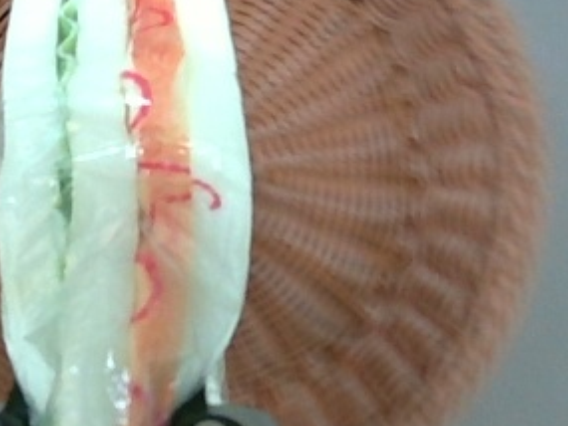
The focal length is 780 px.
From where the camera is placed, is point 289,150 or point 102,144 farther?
point 289,150

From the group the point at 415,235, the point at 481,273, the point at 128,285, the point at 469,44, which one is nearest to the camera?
the point at 128,285

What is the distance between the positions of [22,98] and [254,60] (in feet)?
0.62

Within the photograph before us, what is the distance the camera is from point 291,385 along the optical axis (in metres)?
0.36

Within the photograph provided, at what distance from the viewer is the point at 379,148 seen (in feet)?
1.13

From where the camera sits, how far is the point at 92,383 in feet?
0.43

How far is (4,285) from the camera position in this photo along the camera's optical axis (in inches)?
5.62

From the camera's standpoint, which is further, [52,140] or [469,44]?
[469,44]

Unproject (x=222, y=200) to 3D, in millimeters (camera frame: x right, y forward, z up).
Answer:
(-12, 147, 3)

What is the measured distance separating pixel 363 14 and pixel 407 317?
0.13 meters

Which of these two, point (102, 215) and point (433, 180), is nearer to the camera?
point (102, 215)

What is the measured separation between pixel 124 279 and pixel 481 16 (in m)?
0.21

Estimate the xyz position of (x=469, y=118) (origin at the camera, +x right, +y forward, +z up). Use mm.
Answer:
(73, 319, 38)

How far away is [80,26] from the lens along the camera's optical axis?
6.21 inches

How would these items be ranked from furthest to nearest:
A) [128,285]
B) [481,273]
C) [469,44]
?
1. [481,273]
2. [469,44]
3. [128,285]

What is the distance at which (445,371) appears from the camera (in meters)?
0.33

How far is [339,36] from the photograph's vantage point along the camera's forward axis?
1.092ft

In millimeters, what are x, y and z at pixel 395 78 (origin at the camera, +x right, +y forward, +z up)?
(48, 339, 59)

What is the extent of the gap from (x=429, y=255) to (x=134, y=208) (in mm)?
221

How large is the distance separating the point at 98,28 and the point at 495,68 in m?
0.18

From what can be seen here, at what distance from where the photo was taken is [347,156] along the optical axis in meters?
0.34

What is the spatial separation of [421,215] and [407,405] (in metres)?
0.08

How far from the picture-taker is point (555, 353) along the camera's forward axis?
0.39 m
